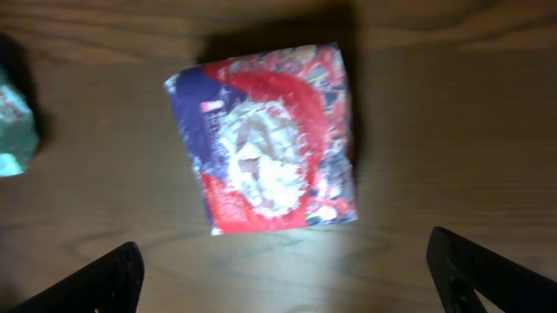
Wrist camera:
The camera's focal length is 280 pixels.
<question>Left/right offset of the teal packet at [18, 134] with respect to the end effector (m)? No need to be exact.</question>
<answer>Approximately 0.24 meters to the left.</answer>
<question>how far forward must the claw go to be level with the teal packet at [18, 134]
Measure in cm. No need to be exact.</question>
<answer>About 17 centimeters, forward only.</answer>
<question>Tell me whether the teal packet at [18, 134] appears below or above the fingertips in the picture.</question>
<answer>In the picture, the teal packet at [18, 134] is above the fingertips.</answer>
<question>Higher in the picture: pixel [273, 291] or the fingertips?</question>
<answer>The fingertips are higher in the picture.</answer>
